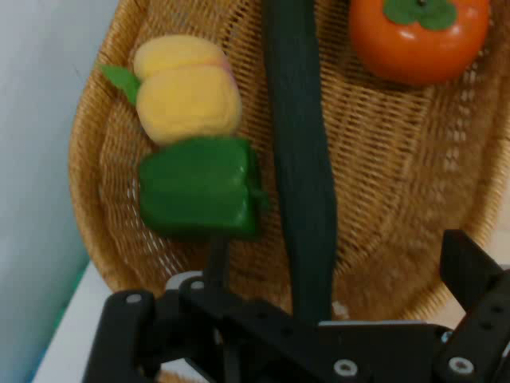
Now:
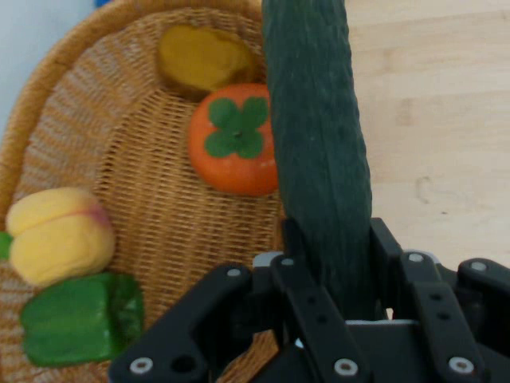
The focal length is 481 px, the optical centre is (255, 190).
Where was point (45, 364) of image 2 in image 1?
[164, 226]
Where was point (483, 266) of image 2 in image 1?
out of view
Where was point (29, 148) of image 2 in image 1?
out of view
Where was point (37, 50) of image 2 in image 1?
out of view
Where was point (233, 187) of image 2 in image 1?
[405, 65]
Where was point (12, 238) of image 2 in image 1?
[141, 79]
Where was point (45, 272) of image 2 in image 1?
[177, 124]
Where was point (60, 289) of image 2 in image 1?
[191, 145]
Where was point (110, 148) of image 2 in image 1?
[234, 14]
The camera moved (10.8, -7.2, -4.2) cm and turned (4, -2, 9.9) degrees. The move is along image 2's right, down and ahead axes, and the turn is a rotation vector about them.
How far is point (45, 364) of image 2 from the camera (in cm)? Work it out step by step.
Same point in image 1: (164, 226)
Lens distortion: small
With the camera's turn undone = (164, 226) rotated by (-4, 2, -9.9) degrees = (191, 273)
Shift in x = 191 - 45 = 146 px
Pixels from centre = 191 - 255 = -64 px
Depth = (focal length * move right - pixels from centre * move ahead) / shift = (481 * 10.8 - (-64) * (-4.2)) / 146 = (5194.8 - 268.8) / 146 = 4926 / 146 = 33.7 cm
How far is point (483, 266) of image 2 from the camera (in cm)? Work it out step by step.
Same point in image 1: out of view, so can't triangulate
Estimated depth ~ 14.7 cm
